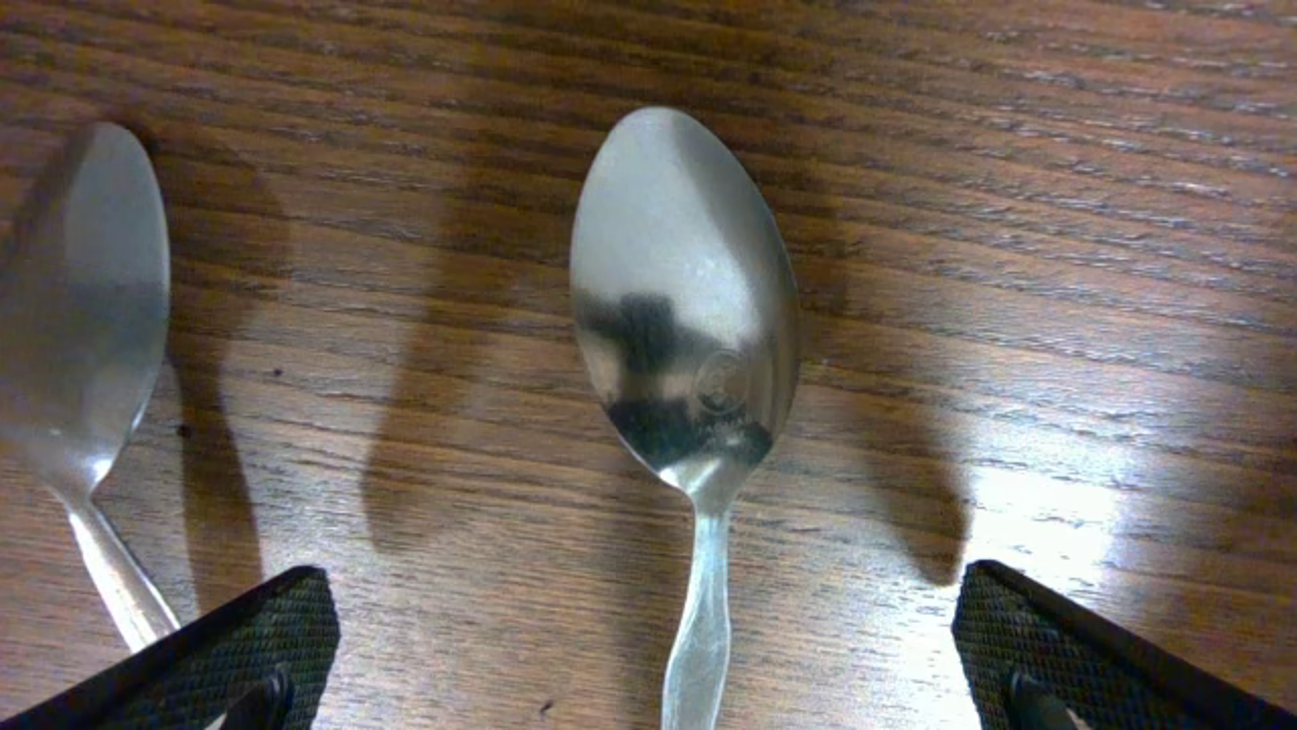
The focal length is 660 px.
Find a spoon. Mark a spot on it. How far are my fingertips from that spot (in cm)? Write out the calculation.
Where the fingertips would meet: at (644, 599), depth ≈ 9.5 cm
Spoon: at (681, 272), depth ≈ 7.4 cm
Ahead = object depth - fingertip depth = 7.4 - 9.5 = -2.1 cm
Right of the fingertips ≈ 0.4 cm
Down from the fingertips ≈ -4.4 cm
Distance = √(ahead² + right² + down²) = √((-2.1)² + 0.4² + (-4.4)²) = 4.9 cm
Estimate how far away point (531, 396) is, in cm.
9.1
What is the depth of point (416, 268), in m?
0.084
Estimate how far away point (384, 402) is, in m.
0.093
